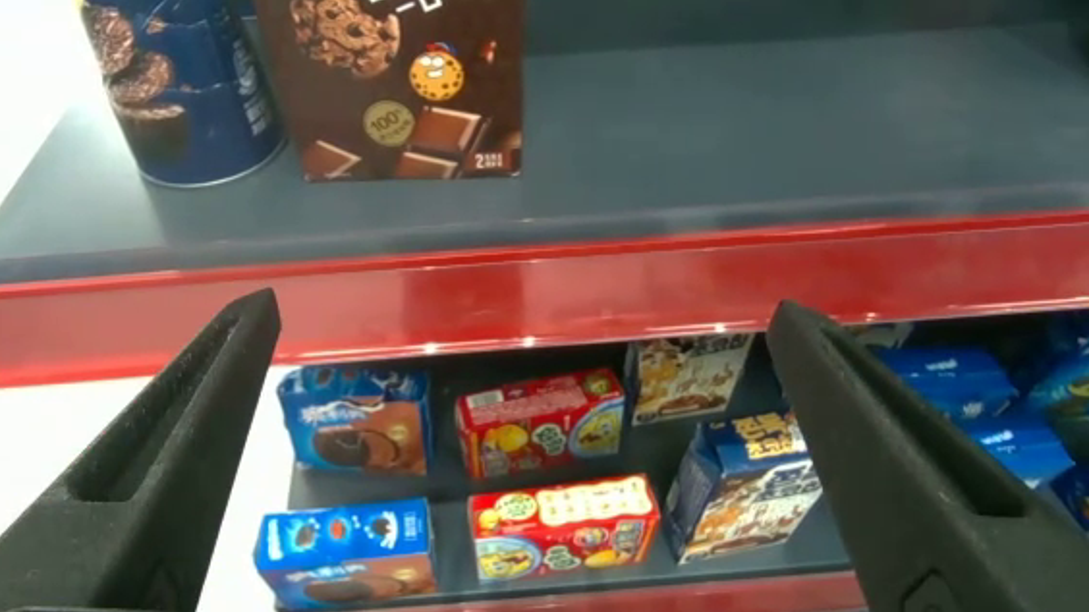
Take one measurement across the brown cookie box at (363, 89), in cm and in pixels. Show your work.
Actual span ~ 9.0 cm
Endpoints: (277, 89), (522, 89)
Span in pixels = 522 - 277 = 245 px
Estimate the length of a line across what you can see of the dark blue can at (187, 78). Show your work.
Actual span ~ 5.6 cm
Endpoints: (113, 105), (252, 56)
Span in pixels = sqrt((252 - 113)**2 + (105 - 56)**2) = 147 px
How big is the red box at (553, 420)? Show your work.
Actual span ~ 14.6 cm
Endpoints: (459, 437), (623, 409)
Span in pixels = sqrt((623 - 459)**2 + (437 - 409)**2) = 166 px
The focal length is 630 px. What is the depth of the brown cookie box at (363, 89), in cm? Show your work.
Distance = focal length * actual span / span in pixels = 630 * 9.0 / 245 = 23.1 cm
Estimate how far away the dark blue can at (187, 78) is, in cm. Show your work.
Distance = focal length * actual span / span in pixels = 630 * 5.6 / 147 = 24.0 cm
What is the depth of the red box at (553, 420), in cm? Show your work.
Distance = focal length * actual span / span in pixels = 630 * 14.6 / 166 = 55.4 cm
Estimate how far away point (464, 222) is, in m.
0.238
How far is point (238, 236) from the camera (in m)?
0.237
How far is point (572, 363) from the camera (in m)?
0.583
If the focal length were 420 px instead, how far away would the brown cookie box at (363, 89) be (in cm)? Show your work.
Distance = focal length * actual span / span in pixels = 420 * 9.0 / 245 = 15.4 cm
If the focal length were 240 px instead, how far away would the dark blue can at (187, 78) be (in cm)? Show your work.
Distance = focal length * actual span / span in pixels = 240 * 5.6 / 147 = 9.1 cm
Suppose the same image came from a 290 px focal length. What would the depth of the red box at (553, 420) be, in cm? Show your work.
Distance = focal length * actual span / span in pixels = 290 * 14.6 / 166 = 25.5 cm
